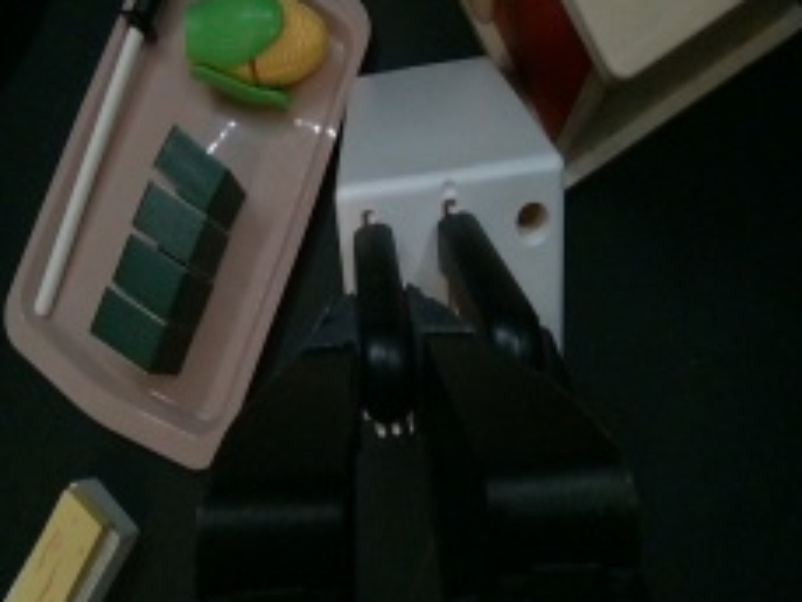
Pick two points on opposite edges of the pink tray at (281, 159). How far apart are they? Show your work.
Physical size ≈ 14.7 cm
Edge pixels: (66, 144), (301, 235)
Size in pixels = sqrt((301 - 66)^2 + (235 - 144)^2) = 252 px
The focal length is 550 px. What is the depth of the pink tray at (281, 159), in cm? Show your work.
Distance from the camera = focal length * physical size / size in pixels = 550 * 14.7 / 252 = 32.1 cm
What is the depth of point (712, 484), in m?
0.269
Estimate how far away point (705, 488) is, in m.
0.269
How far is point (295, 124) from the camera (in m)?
0.313
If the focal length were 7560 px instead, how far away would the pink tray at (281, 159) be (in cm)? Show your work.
Distance from the camera = focal length * physical size / size in pixels = 7560 * 14.7 / 252 = 441.0 cm
